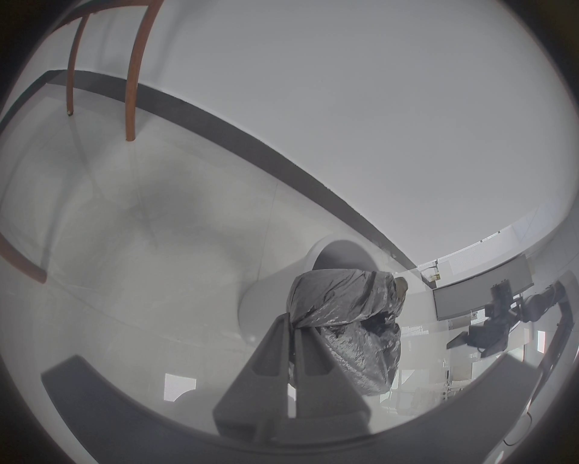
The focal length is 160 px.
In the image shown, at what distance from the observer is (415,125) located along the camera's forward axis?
31.9cm

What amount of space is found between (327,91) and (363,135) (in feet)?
0.54

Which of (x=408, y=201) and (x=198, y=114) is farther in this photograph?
(x=408, y=201)

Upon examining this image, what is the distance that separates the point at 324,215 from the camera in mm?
667

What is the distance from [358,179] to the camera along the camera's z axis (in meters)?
0.53

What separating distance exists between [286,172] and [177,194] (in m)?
0.36

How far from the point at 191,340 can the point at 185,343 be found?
0.037ft

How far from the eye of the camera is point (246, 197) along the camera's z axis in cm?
44.7

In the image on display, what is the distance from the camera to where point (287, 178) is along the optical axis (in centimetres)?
56.4

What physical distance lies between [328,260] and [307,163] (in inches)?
14.49

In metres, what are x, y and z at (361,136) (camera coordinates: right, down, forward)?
(0.211, -0.286, 0.393)

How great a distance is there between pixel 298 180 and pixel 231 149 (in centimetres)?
26.1

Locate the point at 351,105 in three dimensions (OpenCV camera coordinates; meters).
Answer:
(0.162, -0.336, 0.323)

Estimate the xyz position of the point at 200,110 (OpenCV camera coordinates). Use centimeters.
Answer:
(-26.7, -36.5, 35.1)

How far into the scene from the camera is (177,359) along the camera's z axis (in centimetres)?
19.7

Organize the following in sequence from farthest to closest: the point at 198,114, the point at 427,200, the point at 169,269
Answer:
1. the point at 427,200
2. the point at 198,114
3. the point at 169,269

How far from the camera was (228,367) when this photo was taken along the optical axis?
0.803 ft

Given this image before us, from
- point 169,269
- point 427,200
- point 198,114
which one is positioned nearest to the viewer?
point 169,269

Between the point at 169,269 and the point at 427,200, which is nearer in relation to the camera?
the point at 169,269

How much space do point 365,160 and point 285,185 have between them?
301mm

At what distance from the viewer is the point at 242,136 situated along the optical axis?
0.43 meters

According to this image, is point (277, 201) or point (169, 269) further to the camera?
point (277, 201)

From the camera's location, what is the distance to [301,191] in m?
0.61
